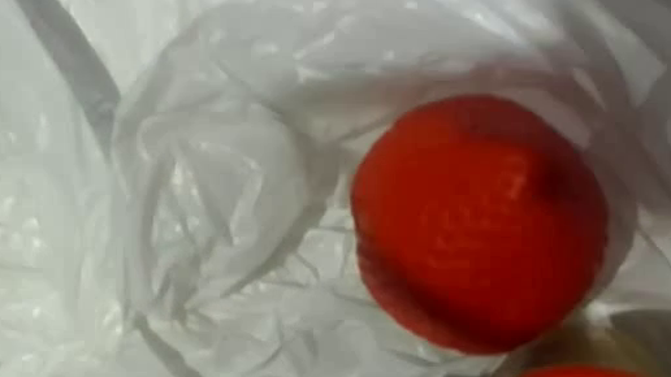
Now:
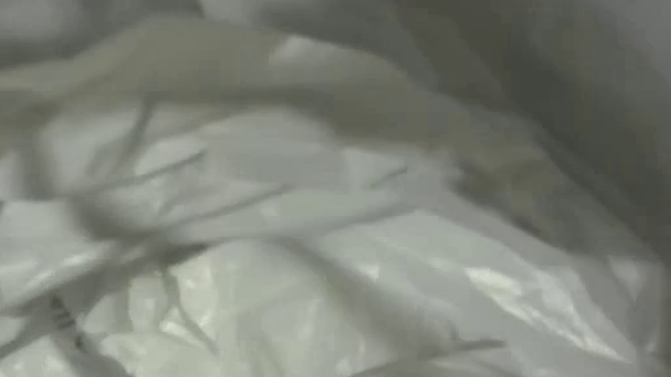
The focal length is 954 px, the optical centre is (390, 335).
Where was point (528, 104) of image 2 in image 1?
out of view
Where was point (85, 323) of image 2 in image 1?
out of view
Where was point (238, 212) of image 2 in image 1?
out of view
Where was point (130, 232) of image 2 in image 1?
out of view
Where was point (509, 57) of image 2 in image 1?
out of view
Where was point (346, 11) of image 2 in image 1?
out of view
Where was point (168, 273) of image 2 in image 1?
out of view
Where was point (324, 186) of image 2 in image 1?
out of view
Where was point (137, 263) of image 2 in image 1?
out of view
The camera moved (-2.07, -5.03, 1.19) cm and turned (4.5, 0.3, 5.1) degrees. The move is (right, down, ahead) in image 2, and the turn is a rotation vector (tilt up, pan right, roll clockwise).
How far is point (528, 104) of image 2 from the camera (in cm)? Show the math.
Match in image 1: out of view, so can't triangulate
Estimated depth ≈ 16.2 cm
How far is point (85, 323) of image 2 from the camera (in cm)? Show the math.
Match in image 1: out of view, so can't triangulate
Estimated depth ≈ 16.8 cm
